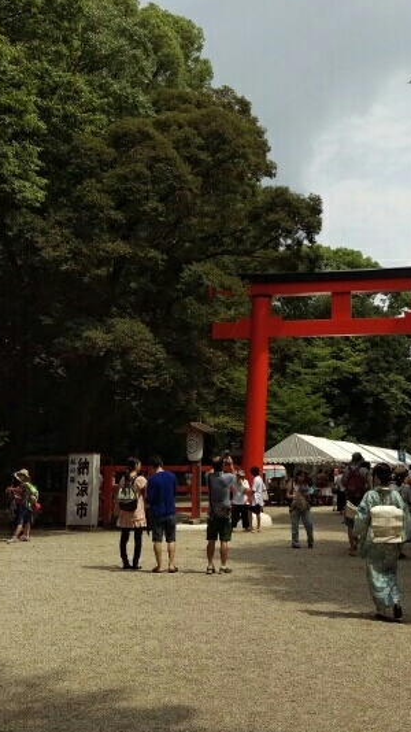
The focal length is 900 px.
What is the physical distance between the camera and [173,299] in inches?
937

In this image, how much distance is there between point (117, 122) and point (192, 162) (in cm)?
208

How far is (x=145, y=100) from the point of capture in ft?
80.7

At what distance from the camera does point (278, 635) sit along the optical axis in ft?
24.7

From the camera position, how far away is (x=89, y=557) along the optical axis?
14.7 m

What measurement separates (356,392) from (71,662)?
44.1 metres

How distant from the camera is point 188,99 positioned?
79.6ft

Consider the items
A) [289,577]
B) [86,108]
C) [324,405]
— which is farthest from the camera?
[324,405]

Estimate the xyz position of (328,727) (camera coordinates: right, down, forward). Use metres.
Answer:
(0.66, 1.92, 4.91)

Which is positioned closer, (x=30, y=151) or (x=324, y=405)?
(x=30, y=151)

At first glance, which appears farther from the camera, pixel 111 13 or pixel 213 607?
pixel 111 13

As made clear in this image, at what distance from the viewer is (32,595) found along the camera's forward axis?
33.5 feet

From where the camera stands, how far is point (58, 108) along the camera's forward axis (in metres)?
21.2

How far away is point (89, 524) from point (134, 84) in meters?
12.7

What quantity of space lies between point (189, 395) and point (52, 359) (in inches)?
144

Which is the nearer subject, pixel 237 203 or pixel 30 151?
pixel 30 151

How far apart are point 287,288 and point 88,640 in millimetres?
16736

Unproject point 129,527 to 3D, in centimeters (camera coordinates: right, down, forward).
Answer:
(-102, 217, 1237)

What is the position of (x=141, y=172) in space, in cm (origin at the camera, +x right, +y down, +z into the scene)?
(-148, -449, 2070)

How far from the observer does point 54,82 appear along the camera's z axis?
70.1ft

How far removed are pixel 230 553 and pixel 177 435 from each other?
1723 centimetres

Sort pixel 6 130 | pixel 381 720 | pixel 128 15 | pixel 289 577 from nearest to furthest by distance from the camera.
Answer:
pixel 381 720
pixel 289 577
pixel 6 130
pixel 128 15

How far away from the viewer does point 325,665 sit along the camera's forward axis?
250 inches
